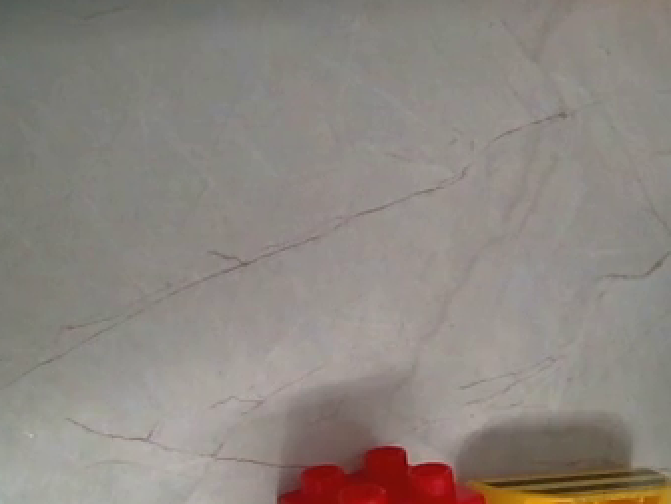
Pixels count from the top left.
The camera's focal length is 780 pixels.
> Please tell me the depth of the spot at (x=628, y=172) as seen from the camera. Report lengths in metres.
It's about 0.216 m away.
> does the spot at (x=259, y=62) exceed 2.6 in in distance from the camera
yes
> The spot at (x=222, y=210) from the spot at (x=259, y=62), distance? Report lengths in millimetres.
roughly 31 mm
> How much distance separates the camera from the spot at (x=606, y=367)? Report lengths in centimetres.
The depth is 21.3 cm.
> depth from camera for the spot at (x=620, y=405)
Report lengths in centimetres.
Estimated at 21.6 cm.
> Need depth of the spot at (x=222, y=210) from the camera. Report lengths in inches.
It's 6.2 in away.
